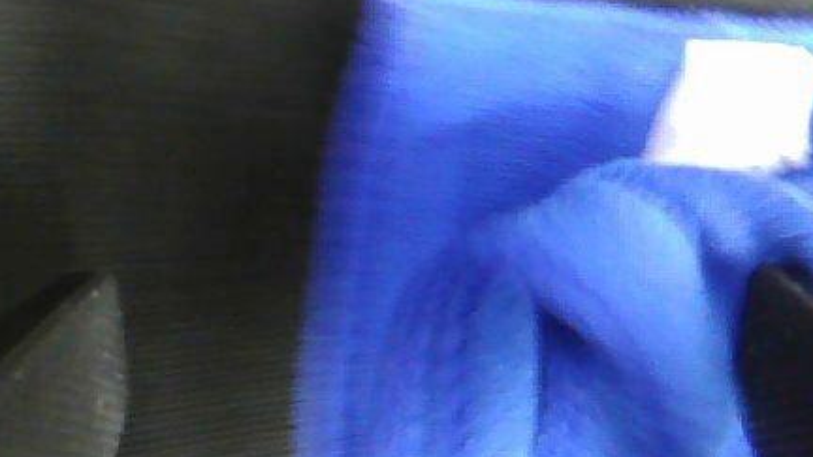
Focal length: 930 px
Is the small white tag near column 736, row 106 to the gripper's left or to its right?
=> Right.
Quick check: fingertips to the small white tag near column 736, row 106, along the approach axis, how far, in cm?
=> 4.1 cm.
